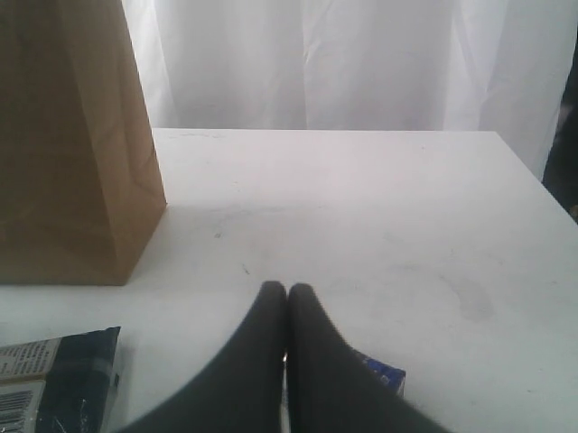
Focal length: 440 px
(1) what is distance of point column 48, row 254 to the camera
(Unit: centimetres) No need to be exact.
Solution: 39 centimetres
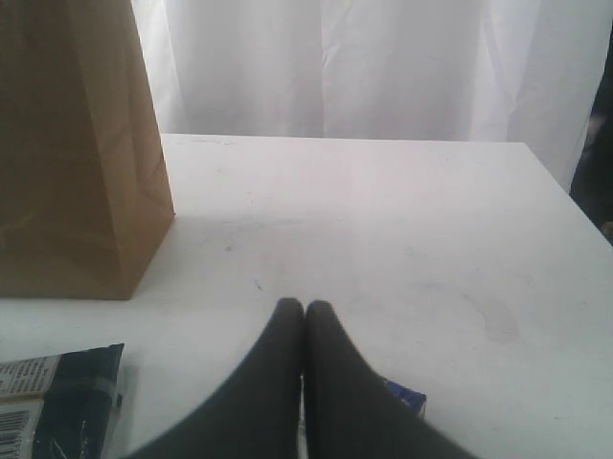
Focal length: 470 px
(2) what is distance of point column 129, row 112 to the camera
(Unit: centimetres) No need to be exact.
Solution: 39 centimetres
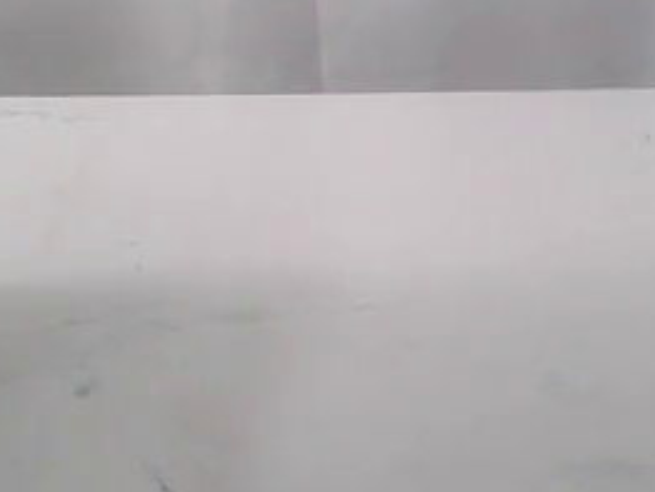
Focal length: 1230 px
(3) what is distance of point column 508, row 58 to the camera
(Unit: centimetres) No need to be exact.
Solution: 77 centimetres
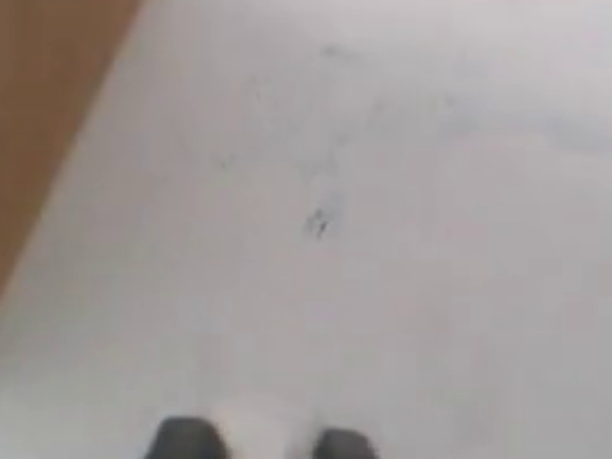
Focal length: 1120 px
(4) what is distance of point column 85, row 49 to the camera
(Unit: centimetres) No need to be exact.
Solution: 28 centimetres
